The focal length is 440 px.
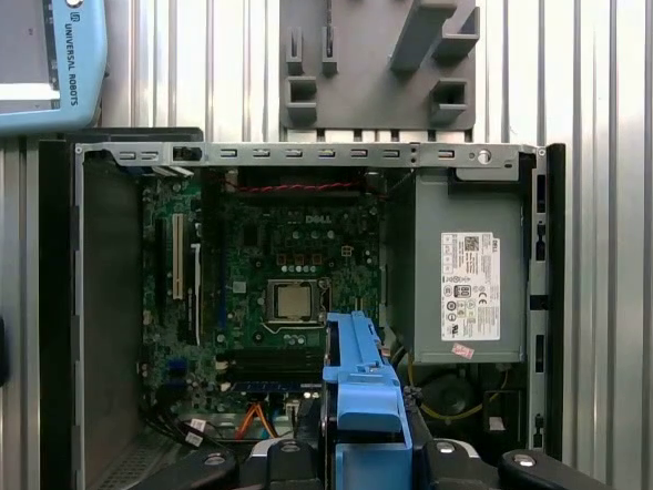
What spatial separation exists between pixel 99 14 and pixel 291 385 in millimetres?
411

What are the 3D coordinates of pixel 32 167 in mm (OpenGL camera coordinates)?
(-314, 82, -468)

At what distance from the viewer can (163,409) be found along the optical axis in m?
0.417

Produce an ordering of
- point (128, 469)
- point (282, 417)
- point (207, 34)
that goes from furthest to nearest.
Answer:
1. point (207, 34)
2. point (282, 417)
3. point (128, 469)

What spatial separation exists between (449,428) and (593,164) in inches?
12.65

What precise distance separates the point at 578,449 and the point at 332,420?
1.539 ft

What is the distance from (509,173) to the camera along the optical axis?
0.300m

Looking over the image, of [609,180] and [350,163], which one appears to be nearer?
[350,163]

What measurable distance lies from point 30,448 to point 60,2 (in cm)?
46.2

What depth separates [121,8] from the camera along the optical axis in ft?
1.524

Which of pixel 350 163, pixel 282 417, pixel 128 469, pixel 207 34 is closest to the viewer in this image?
pixel 350 163

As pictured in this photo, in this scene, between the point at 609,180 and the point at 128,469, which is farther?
the point at 609,180

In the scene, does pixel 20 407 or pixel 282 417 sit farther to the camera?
pixel 20 407

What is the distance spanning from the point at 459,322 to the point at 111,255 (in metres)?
0.289

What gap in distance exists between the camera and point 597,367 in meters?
0.470

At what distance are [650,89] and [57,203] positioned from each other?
57.8cm

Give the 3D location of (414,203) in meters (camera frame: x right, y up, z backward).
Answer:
(0.064, 0.030, -0.318)

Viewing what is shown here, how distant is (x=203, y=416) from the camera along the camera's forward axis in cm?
45.0

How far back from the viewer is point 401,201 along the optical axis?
1.215 ft

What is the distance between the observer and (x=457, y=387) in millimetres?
462

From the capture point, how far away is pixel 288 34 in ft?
1.460

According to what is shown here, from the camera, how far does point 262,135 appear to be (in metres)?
0.464

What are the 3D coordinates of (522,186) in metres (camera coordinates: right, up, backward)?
(0.139, 0.041, -0.308)
